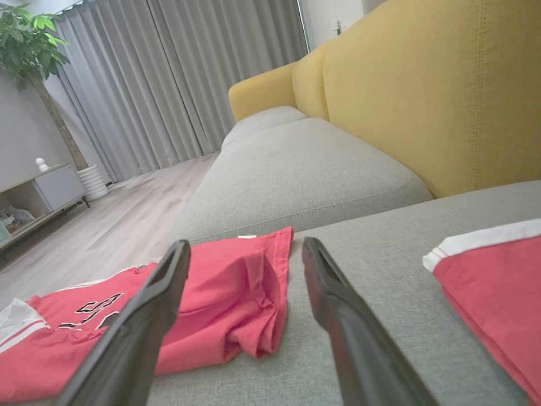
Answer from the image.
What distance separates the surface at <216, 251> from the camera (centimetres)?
I'd say 34.7 centimetres.
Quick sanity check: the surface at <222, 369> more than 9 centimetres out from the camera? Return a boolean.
true
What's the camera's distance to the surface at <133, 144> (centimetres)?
I'd say 351.9 centimetres.
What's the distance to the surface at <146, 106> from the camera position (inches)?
132.4 inches or so.
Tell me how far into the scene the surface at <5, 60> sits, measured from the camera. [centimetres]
Its depth is about 232.9 centimetres.
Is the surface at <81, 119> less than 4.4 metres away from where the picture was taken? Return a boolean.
true
